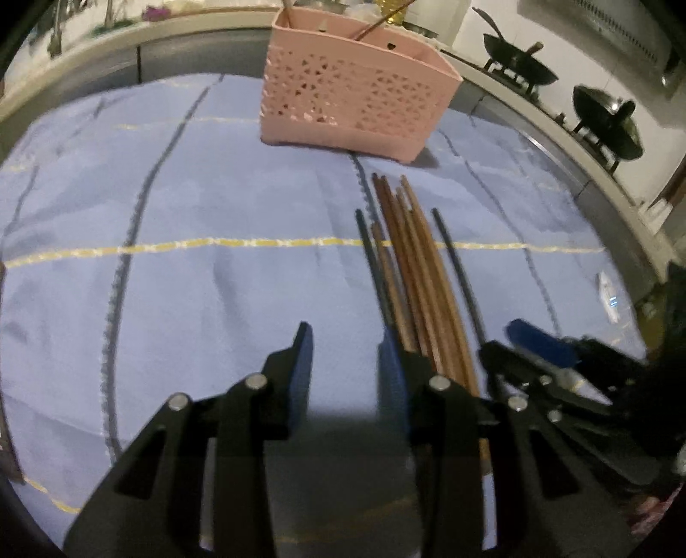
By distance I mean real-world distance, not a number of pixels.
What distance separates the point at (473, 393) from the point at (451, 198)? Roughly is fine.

18 cm.

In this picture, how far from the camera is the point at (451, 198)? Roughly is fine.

23 cm.

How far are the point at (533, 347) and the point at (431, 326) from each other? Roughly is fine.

8 cm.

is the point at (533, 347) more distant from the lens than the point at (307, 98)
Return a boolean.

False

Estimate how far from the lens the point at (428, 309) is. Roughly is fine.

15 cm.

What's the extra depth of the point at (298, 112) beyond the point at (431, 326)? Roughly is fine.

3 cm.

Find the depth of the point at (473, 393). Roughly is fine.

13 cm.

